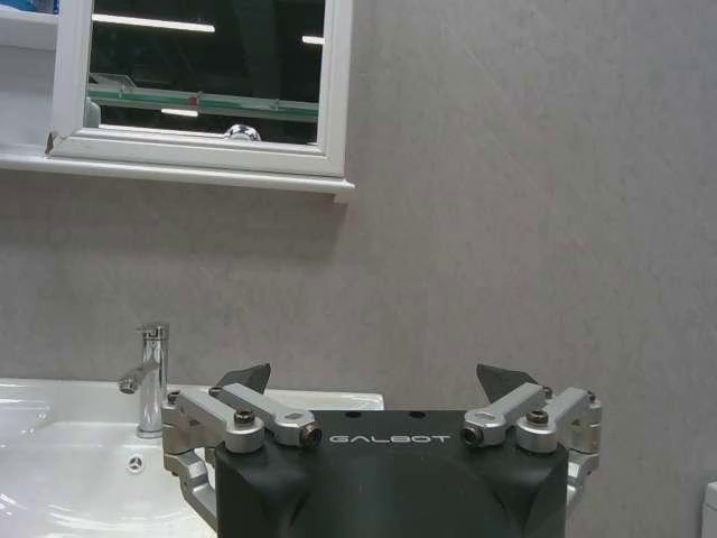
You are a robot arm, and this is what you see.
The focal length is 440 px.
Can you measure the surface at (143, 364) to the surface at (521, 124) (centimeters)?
83.9 cm.
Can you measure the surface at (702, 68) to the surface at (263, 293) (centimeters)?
102.8 cm.
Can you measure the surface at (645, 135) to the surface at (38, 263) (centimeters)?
123.3 cm.
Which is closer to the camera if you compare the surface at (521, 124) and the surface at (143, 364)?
The surface at (143, 364).
